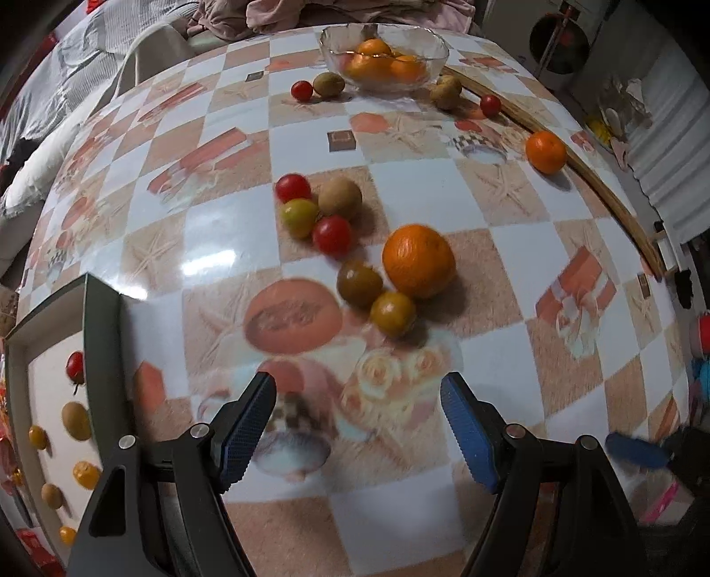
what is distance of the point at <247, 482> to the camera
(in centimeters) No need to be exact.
12
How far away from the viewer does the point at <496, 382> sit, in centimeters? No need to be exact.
13
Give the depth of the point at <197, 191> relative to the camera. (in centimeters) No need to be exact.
17
